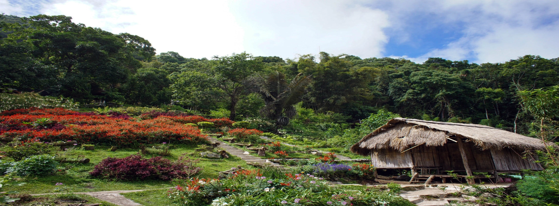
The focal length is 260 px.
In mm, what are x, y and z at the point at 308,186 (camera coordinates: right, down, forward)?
(622, 1771, 5445)

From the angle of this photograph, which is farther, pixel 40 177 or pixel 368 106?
pixel 368 106

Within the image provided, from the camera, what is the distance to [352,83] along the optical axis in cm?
2944

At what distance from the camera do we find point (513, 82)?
93.9 ft

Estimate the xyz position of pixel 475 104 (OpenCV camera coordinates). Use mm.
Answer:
(22701, 119, 29641)

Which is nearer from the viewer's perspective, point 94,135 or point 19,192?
point 19,192

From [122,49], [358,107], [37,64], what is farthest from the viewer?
[358,107]

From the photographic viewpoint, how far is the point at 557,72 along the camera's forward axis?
95.3 feet

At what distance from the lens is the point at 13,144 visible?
730cm

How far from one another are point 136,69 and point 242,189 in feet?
104

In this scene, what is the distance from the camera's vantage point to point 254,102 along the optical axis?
20.6 metres

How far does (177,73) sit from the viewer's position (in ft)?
82.2

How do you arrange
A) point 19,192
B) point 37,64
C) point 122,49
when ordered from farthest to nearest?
1. point 122,49
2. point 37,64
3. point 19,192

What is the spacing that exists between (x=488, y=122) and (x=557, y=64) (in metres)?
14.2

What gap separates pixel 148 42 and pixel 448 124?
128ft

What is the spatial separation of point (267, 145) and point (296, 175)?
6.65 meters

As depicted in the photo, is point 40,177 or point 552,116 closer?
point 40,177

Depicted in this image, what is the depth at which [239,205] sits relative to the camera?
4.53 meters

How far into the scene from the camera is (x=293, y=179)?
569 cm

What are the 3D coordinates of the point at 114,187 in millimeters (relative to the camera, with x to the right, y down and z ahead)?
(-3526, 1812, 5492)

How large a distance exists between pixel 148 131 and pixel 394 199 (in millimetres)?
9357

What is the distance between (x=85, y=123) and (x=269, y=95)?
447 inches

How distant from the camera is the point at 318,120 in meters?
23.0
